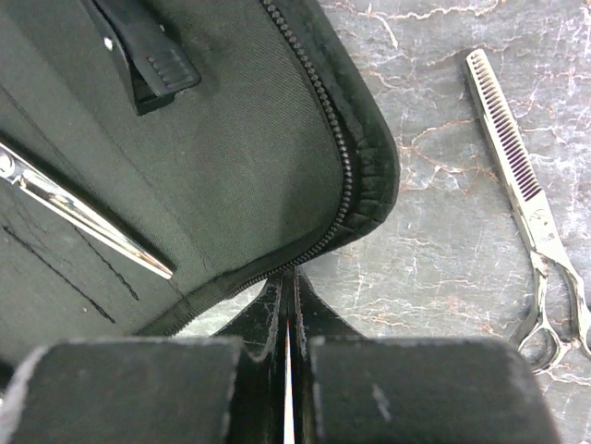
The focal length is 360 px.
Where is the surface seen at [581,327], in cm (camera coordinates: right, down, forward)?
(13.0, 4.7, 16.1)

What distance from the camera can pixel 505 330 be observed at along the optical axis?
0.538 ft

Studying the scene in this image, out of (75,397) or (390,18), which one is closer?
(75,397)

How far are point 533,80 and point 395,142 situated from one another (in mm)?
56

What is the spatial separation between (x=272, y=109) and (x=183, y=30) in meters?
0.041

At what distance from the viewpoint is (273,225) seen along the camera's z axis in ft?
0.478

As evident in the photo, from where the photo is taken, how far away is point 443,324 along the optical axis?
0.162 metres

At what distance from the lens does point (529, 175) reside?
14.0 centimetres

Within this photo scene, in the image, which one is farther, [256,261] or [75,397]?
[256,261]

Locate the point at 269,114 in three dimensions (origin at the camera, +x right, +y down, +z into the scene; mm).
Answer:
(-9, -40, 134)

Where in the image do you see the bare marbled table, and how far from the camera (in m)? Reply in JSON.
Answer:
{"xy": [434, 268], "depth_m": 0.155}

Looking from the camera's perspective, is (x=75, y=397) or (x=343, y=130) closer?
(x=75, y=397)

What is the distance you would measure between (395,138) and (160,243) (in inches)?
4.08

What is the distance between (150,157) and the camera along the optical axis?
0.139 metres

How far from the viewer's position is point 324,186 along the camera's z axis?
0.460 feet

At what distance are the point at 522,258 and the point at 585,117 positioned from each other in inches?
2.38

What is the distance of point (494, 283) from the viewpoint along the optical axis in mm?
157

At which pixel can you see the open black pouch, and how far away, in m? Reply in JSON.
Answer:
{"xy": [232, 139], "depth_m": 0.137}

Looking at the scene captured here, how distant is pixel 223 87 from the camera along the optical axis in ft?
0.431
